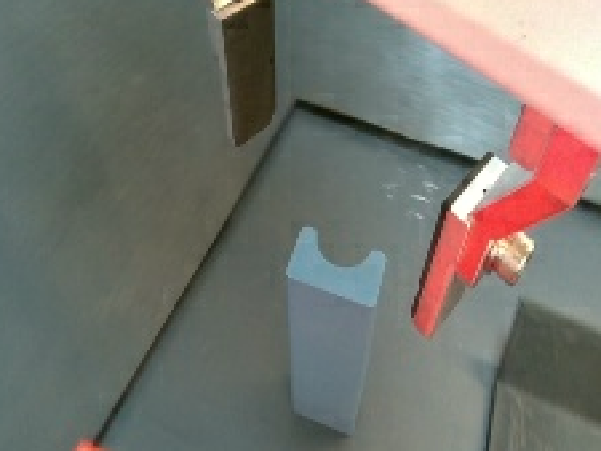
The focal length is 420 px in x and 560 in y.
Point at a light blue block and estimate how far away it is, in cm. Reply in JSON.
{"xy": [332, 308], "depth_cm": 17.7}
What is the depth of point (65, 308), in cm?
23.3
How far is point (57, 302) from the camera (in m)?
0.231
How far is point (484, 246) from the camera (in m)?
0.107
